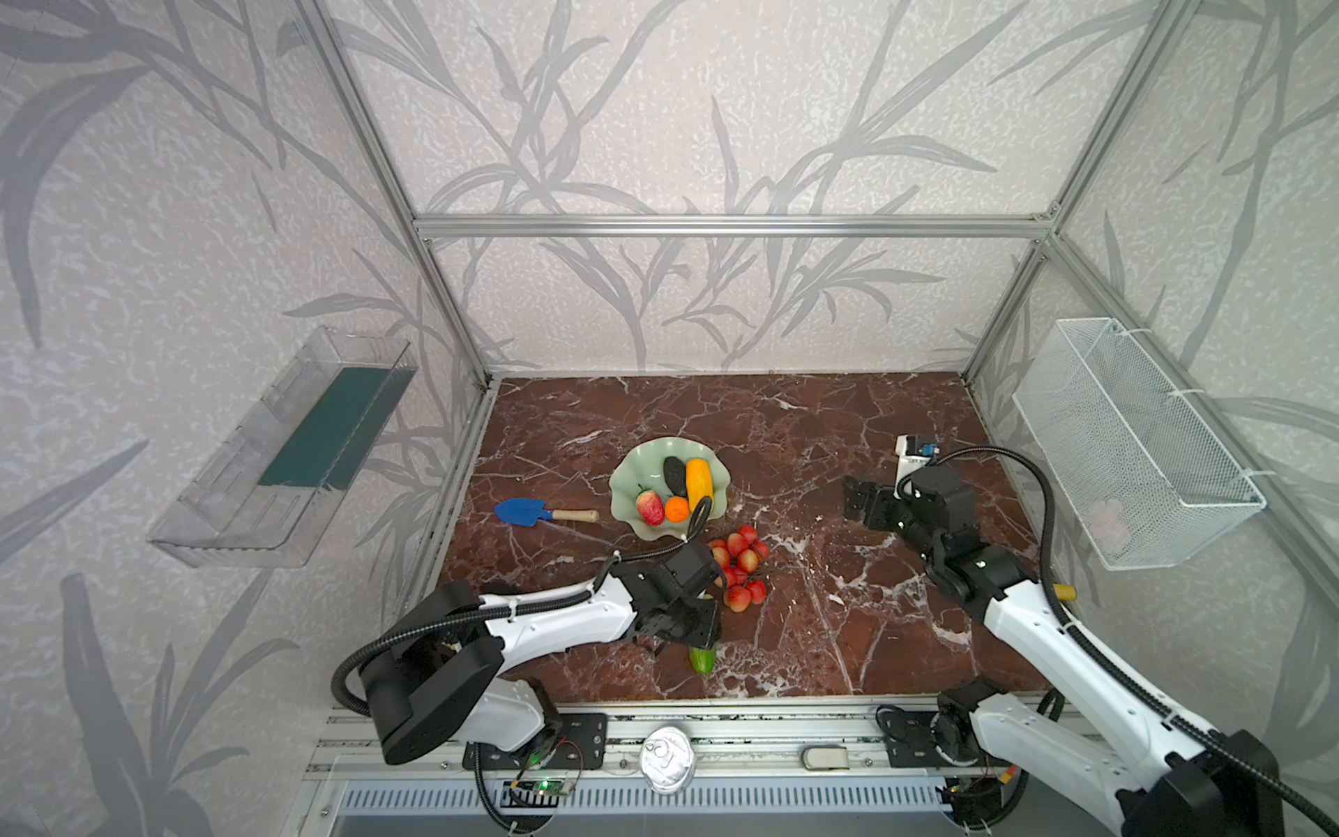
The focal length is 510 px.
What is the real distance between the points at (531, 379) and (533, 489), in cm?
31.5
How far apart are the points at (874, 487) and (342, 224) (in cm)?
90.6
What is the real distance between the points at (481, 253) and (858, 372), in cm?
89.3
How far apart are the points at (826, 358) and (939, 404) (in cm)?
28.1
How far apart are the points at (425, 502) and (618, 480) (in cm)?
41.0
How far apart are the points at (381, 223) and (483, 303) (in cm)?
25.0
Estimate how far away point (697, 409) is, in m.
1.177
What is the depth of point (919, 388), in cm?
122.1
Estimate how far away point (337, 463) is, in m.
0.619
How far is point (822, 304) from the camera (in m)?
1.140
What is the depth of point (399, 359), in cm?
74.6
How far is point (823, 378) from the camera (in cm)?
124.0
